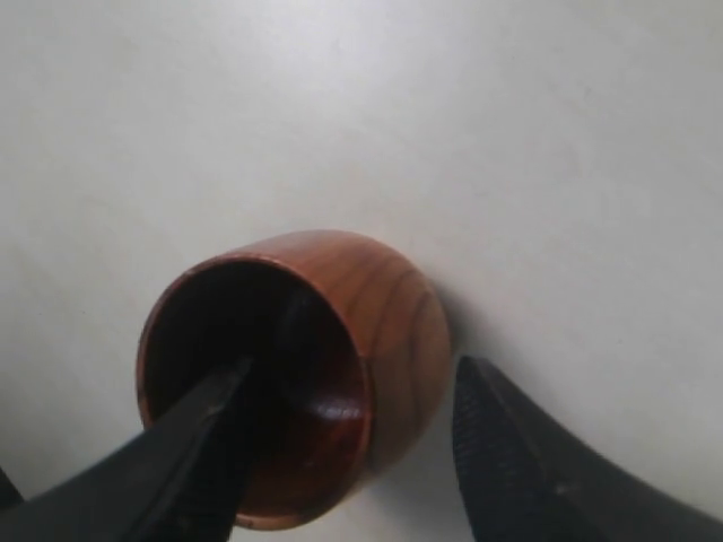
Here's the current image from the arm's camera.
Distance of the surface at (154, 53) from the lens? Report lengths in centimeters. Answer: 23.9
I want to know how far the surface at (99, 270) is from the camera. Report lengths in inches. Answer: 10.0
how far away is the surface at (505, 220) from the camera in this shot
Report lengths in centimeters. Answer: 18.5
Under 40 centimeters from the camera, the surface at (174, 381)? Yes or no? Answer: Yes.
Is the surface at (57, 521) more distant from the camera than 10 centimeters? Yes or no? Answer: No.
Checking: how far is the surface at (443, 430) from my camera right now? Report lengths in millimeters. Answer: 195
